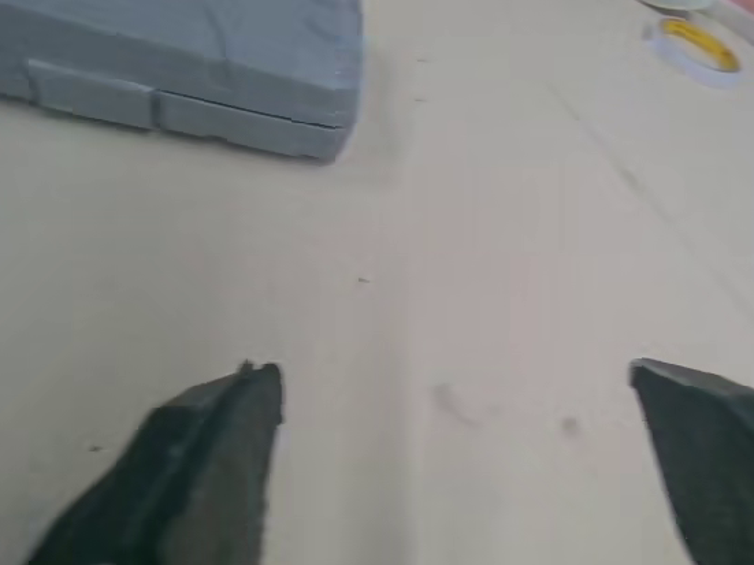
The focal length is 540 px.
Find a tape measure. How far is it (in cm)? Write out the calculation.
Location: (719, 74)
Opposite edges: (656, 27), (738, 79)
Apparent size = sqrt((738 - 656)**2 + (79 - 27)**2) = 97 px
Physical size ~ 8.6 cm
Depth = focal length * physical size / apparent size = 540 * 8.6 / 97 = 47.9 cm
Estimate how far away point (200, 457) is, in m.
0.063
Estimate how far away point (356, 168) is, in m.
0.247
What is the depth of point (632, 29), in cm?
47.4
